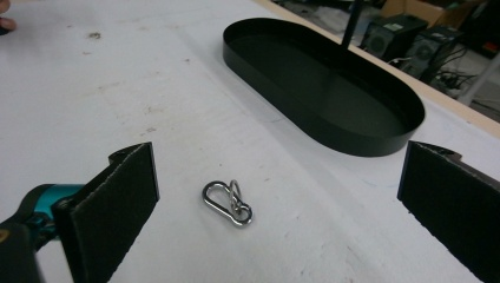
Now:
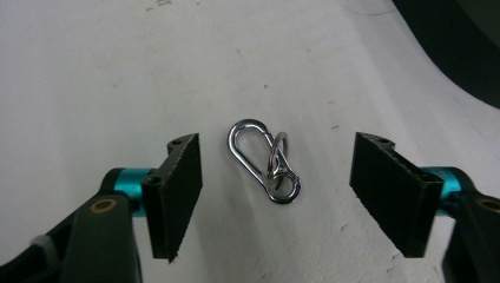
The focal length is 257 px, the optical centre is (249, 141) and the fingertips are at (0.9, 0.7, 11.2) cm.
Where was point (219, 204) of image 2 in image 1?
[203, 236]
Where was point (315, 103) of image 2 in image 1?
[252, 168]
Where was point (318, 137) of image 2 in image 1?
[258, 186]
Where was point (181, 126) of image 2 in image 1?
[169, 194]
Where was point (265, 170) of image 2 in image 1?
[229, 208]
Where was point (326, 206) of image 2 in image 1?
[272, 224]
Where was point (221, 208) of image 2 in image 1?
[204, 238]
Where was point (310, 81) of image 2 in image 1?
[247, 158]
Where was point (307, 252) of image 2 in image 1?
[267, 255]
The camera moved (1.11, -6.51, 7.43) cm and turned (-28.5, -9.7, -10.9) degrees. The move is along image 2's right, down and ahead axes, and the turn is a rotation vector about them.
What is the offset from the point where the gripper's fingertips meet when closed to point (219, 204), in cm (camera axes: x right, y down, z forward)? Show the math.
In image 1: (203, 236)
Lens distortion: small
Corrected for the turn = (203, 236) rotated by (28.5, 9.7, 10.9) degrees = (245, 98)
Disparity in y = 98 - 204 = -106 px
Pixels from centre = 98 - 141 = -43 px
Depth = (focal length * move down - pixels from centre * move ahead) / disparity = (257 * (-6.51) - (-43) * 7.43) / (-106) = (-1673.07 - (-319.49)) / (-106) = -1353.58 / (-106) = 12.8 cm
Right of the camera = (x - centre x) * depth / focal length = (219 - 249) * 12.8 / 257 = -1.5 cm
Down from the camera = (y - centre y) * depth / focal length = (204 - 141) * 12.8 / 257 = 3.1 cm
Offset = (right, down, depth) - fingertips = (-1.5, 3.1, 12.8) - (0.9, 0.7, 11.2) = (-2.4, 2.4, 1.6) cm
Between the fingers? no
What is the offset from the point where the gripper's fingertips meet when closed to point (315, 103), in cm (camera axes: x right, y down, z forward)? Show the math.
In image 1: (252, 168)
Lens distortion: small
Corrected for the turn = (252, 168) rotated by (28.5, 9.7, 10.9) degrees = (306, 39)
Disparity in y = 39 - 103 = -64 px
Pixels from centre = 39 - 141 = -102 px
Depth = (focal length * move down - pixels from centre * move ahead) / disparity = (257 * (-6.51) - (-102) * 7.43) / (-64) = (-1673.07 - (-757.86)) / (-64) = -915.21 / (-64) = 14.3 cm
Right of the camera = (x - centre x) * depth / focal length = (315 - 249) * 14.3 / 257 = 3.7 cm
Down from the camera = (y - centre y) * depth / focal length = (103 - 141) * 14.3 / 257 = -2.1 cm
Offset = (right, down, depth) - fingertips = (3.7, -2.1, 14.3) - (0.9, 0.7, 11.2) = (2.8, -2.8, 3.1) cm
Between the fingers? no
